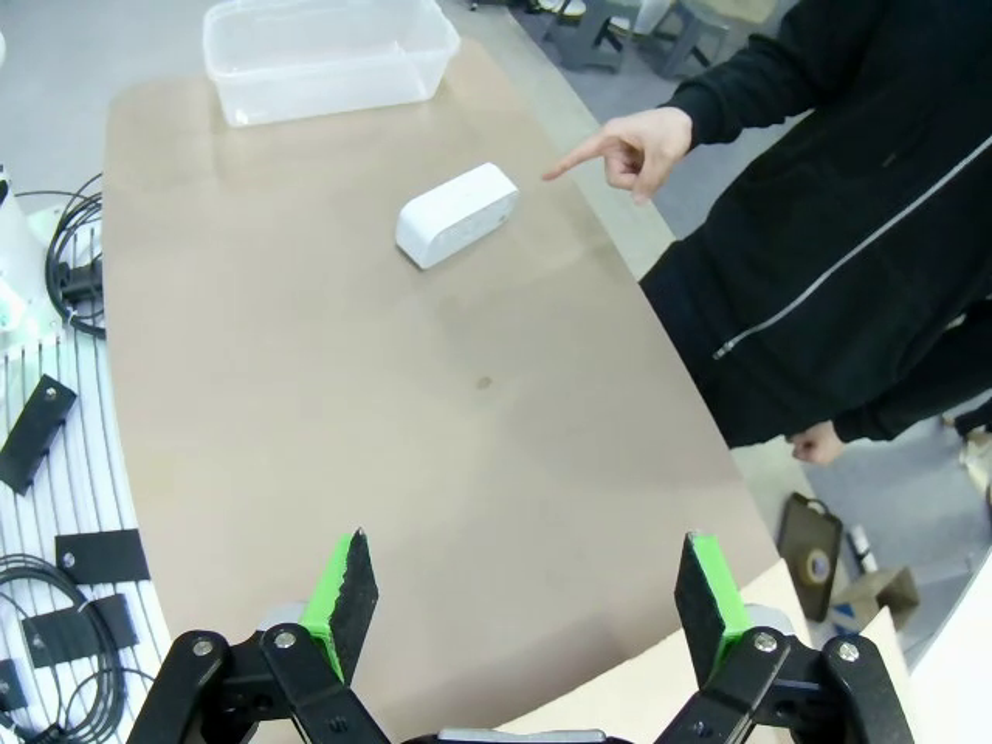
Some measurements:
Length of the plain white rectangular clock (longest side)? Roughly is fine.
Approximately 144 mm.
